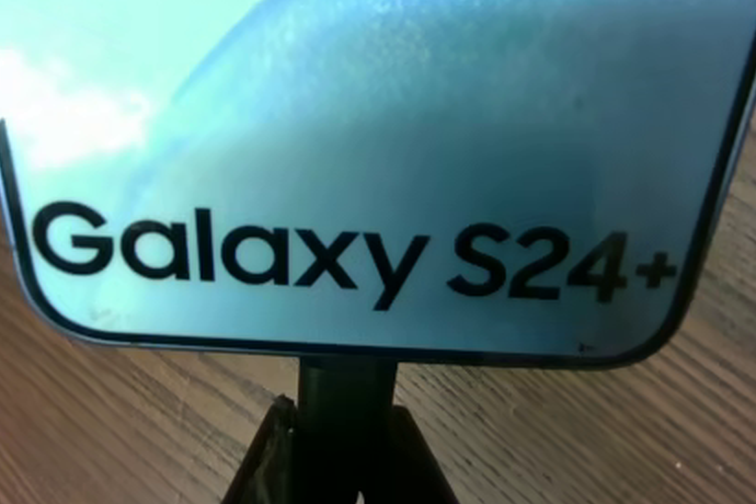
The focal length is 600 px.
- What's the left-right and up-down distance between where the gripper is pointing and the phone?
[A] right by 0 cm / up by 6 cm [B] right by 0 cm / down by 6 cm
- A
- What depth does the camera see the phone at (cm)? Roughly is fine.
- 6 cm
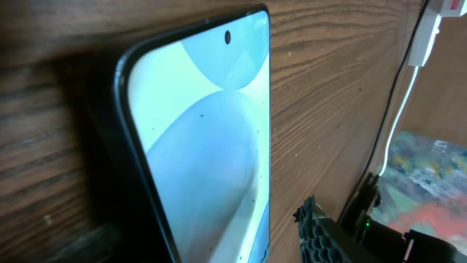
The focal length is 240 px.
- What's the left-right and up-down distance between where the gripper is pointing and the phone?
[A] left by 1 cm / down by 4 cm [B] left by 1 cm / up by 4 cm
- B
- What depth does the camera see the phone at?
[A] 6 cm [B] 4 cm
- A
